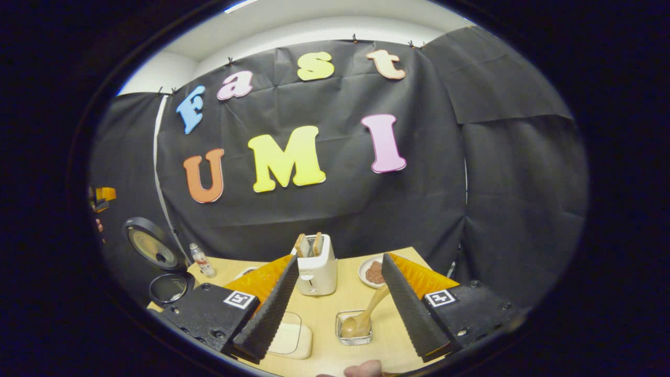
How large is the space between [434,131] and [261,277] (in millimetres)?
958

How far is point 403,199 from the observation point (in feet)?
2.458

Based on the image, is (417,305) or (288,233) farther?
(288,233)

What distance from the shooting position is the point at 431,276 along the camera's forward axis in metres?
0.092

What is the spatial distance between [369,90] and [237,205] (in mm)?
959

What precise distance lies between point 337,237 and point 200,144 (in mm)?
946

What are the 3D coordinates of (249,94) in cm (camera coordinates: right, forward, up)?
(-47.9, 69.2, 61.4)

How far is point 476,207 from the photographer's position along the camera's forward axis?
0.658 meters

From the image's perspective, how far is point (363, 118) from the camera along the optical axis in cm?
74.1

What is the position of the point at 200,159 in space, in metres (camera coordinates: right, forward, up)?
(-0.749, 0.685, 0.203)

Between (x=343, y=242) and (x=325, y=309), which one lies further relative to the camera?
(x=343, y=242)

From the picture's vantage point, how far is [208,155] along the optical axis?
0.693 m

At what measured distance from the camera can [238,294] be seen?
65mm

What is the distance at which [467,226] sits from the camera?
0.712m

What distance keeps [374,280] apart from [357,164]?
54.7 cm

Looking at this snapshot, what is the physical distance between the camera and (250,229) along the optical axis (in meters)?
0.750

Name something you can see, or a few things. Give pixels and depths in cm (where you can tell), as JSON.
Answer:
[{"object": "pale square container", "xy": [290, 338]}, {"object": "cooker", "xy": [155, 250]}, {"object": "small bottle", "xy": [202, 260], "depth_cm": 48.2}, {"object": "wooden spoon", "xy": [366, 317], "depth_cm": 25.3}, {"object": "small chopstick holder", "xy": [354, 335]}, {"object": "white toaster", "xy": [315, 264], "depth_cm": 42.3}]
